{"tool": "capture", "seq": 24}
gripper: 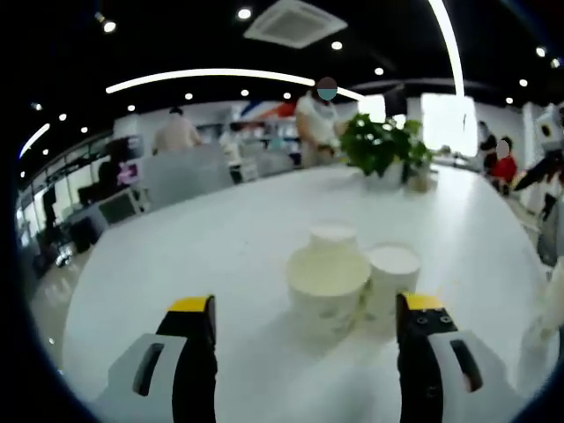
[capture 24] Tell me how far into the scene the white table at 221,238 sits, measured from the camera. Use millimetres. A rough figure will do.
393
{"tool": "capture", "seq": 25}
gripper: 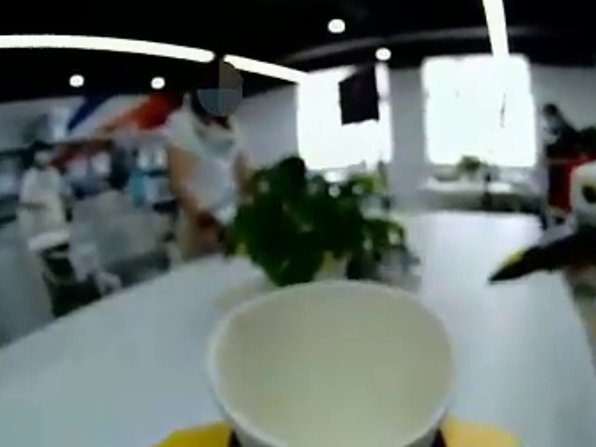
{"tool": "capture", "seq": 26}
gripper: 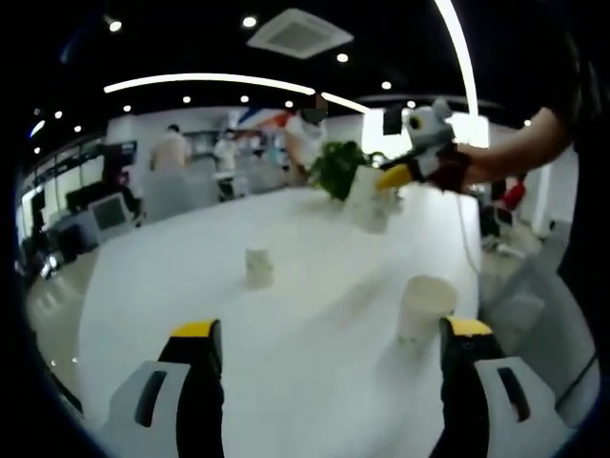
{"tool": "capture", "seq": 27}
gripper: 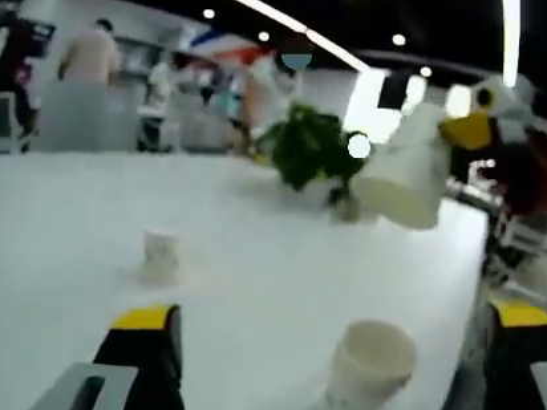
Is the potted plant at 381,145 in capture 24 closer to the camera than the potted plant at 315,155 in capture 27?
yes
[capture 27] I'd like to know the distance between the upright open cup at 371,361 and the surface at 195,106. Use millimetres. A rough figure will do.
2927
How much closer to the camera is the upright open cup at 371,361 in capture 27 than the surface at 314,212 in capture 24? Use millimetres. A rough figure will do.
306
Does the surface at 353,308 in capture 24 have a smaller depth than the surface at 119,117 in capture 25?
yes
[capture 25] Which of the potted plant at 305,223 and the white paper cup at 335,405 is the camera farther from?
potted plant
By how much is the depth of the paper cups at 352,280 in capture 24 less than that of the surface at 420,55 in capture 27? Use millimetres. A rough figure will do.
3760
